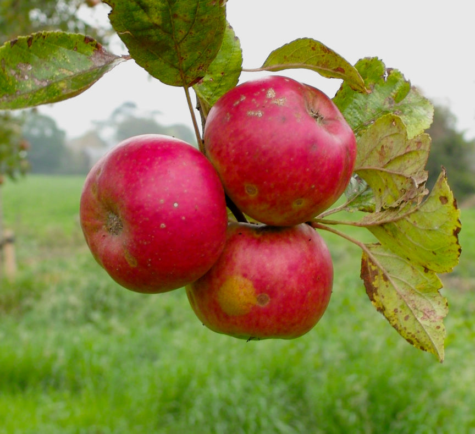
### Along the viewing direction, how far away is the apple cluster?
Approximately 34.5 cm.

### Does the point at column 156, row 276 fall at a range of less than 14 cm from the camera? (yes/no)
No.

### Tell me how far into the scene the green leaf at column 406, row 297 sits, measured from the camera.
Approximately 38.0 cm.

### How far is the apple at column 153, row 213 from where the picture was taken?
Approximately 34.4 cm.

### What depth would a depth sensor at the camera report for the point at column 35, row 81?
Approximately 33.9 cm.

### How far are the apple cluster at column 192, row 219 and the apple at column 153, row 213 from each other?
Approximately 1.7 cm.

### Distance from the green leaf at column 406, row 297 to the point at column 34, row 64?
Approximately 19.9 cm.

### From where this photo was taken, how far away is the point at column 280, row 100?
Approximately 34.8 cm.

